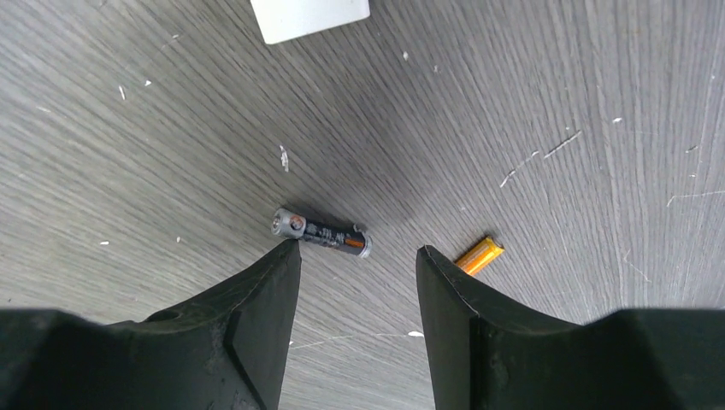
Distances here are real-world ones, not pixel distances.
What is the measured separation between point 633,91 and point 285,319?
15.8cm

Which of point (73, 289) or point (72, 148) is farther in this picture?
point (73, 289)

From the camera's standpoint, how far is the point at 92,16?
0.09m

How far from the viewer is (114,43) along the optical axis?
0.293 ft

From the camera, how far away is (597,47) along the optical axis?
0.13 metres

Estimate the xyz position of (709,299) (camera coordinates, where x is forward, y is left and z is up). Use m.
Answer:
(0.358, -0.337, -0.091)

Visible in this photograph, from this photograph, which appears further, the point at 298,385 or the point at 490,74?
the point at 298,385

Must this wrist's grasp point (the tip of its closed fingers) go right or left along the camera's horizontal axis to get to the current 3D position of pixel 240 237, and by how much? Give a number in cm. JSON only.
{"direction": "left", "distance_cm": 4.5}

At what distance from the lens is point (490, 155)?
0.486ft

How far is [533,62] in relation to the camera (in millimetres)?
124

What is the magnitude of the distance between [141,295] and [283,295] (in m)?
0.07

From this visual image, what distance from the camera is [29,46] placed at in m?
0.09

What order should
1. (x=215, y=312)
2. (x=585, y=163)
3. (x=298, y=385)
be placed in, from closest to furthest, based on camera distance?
(x=215, y=312), (x=585, y=163), (x=298, y=385)

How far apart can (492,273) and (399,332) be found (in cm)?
6.9

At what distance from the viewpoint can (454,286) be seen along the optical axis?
0.309 ft

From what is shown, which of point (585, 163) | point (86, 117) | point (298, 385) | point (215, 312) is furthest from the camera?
point (298, 385)

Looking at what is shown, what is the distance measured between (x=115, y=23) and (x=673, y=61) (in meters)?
0.18

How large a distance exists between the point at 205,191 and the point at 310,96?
49 mm

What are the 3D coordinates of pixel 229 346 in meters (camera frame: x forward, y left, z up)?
(0.070, 0.026, -0.027)

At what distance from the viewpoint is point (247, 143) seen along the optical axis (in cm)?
11.7

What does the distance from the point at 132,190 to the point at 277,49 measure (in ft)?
0.21

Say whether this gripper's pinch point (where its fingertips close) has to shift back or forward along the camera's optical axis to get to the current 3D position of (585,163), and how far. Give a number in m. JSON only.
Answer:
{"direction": "forward", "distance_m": 0.018}

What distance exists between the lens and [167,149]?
0.11 metres

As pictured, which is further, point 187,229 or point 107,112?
point 187,229

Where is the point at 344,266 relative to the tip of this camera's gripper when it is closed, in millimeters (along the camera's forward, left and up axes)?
(22, 6, -11)

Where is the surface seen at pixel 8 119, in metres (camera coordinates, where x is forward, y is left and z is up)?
(0.094, 0.092, 0.022)

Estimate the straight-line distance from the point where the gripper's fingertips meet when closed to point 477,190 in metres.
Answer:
0.06
